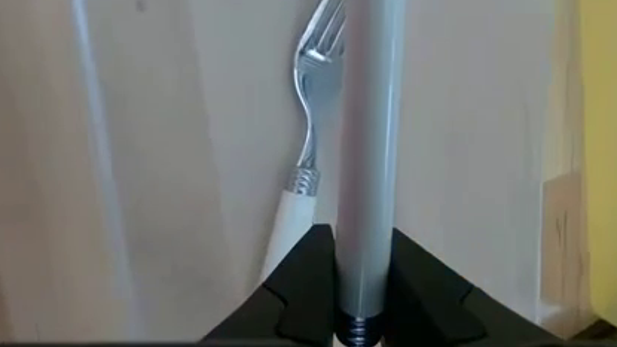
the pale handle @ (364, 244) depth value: 3 in
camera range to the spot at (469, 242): 9 in
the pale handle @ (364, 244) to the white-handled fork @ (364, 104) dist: 1 in
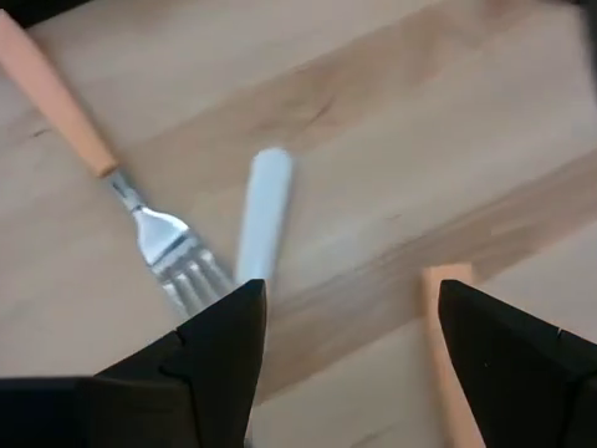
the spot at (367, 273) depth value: 7 in
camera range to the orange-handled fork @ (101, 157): 7 in
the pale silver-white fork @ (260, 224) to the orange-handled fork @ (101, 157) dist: 3 in
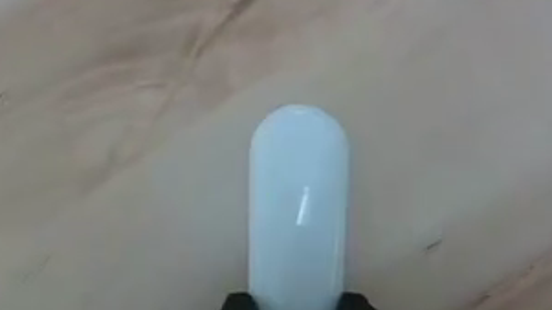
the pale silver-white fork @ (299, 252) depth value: 4 in
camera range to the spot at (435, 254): 4 in
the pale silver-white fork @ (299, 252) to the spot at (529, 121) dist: 2 in
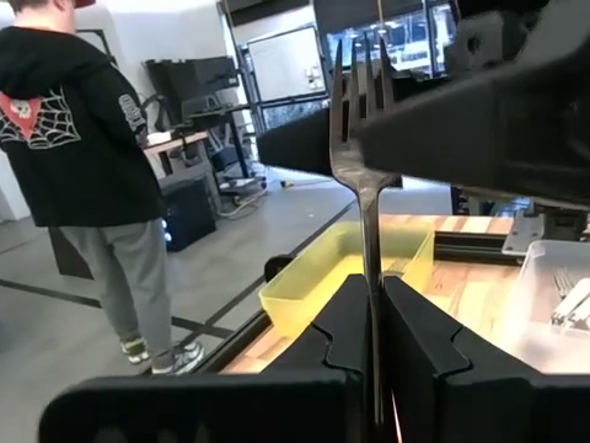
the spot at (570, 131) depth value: 4 in
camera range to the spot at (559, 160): 4 in
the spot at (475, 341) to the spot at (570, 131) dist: 3 in
